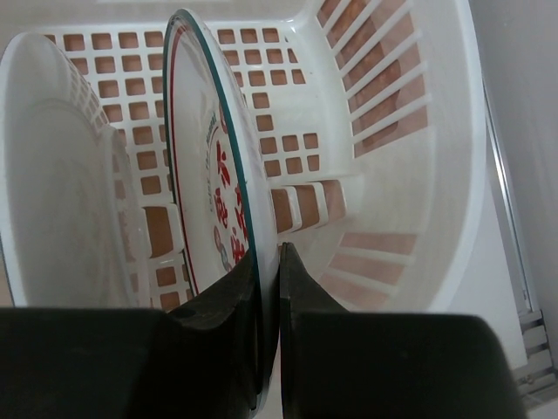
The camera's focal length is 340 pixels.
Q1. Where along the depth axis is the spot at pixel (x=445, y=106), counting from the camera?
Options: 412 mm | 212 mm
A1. 212 mm

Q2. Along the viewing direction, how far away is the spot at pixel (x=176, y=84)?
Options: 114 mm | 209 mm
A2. 209 mm

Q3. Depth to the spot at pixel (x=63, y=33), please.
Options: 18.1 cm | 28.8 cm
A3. 28.8 cm

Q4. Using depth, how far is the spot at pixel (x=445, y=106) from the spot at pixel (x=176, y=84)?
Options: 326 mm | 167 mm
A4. 167 mm

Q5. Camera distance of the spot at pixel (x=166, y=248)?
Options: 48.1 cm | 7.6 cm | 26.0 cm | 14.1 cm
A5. 26.0 cm

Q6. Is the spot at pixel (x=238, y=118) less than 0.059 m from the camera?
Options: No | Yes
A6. No

